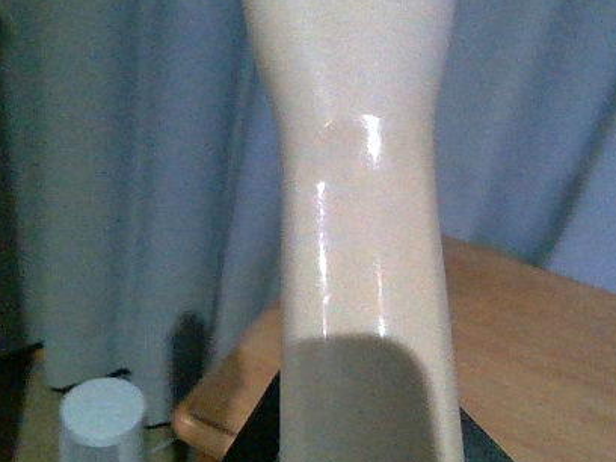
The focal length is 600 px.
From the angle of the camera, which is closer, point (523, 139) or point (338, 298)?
point (338, 298)

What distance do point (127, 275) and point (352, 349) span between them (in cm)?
74.2

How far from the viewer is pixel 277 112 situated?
97mm

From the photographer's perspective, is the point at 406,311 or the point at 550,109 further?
the point at 550,109

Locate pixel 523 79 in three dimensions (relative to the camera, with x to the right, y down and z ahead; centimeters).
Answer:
(20.9, -14.7, 59.2)

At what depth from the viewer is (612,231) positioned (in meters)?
0.61

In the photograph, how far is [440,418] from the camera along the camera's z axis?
0.233ft

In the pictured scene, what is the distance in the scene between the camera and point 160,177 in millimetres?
815

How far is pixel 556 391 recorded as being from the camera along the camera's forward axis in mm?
485

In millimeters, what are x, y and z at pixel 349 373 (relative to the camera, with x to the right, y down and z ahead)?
(5, 17, 72)

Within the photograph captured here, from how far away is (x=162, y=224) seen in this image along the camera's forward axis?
0.78 metres

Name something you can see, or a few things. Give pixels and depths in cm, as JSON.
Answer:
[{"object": "beige brush handle", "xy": [354, 147], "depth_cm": 8.6}]

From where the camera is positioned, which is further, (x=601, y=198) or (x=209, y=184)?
(x=209, y=184)

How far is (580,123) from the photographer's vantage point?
1.961ft

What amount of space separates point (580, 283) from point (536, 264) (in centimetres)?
5.0

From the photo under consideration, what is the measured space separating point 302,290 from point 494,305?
0.55m

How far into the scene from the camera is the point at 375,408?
0.231 ft

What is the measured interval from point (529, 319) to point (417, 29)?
53.8 cm
